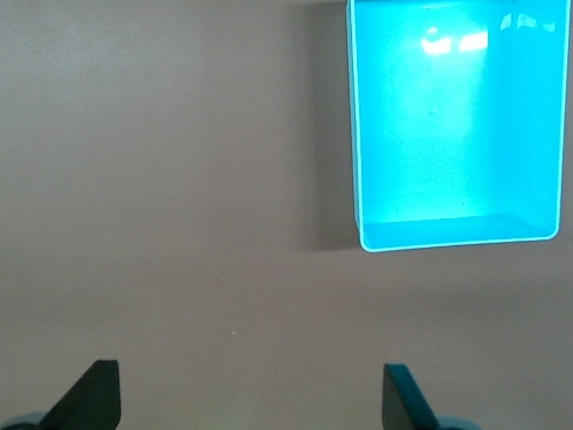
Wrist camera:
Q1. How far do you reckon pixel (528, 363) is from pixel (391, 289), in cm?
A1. 24.7 centimetres

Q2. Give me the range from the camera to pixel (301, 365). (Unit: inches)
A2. 27.0 inches

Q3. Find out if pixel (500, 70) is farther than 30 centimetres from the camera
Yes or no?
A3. yes

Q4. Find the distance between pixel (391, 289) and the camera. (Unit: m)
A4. 0.660 metres

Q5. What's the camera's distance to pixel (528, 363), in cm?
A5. 68.6 centimetres

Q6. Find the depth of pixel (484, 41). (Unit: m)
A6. 0.589 metres

